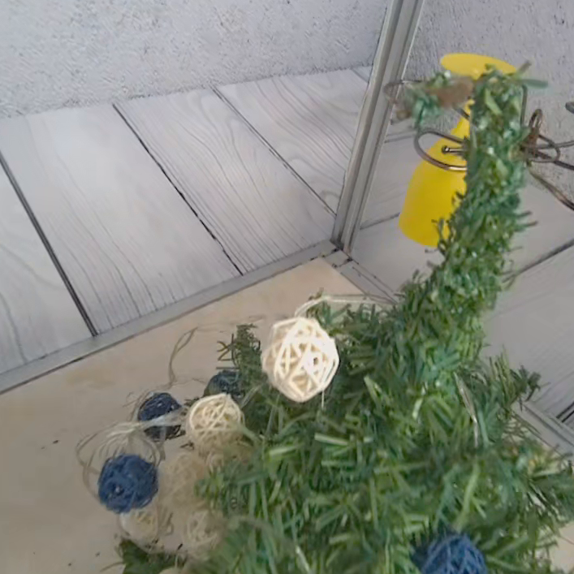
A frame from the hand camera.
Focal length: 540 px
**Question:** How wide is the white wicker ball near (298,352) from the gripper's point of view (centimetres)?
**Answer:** I'd put it at 2.9 cm.

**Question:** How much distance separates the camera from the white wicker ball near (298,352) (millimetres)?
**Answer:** It's 202 mm away.

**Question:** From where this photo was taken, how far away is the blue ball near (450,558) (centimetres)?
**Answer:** 20.7 cm or so.

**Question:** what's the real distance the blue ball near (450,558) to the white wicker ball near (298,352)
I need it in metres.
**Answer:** I get 0.093 m.

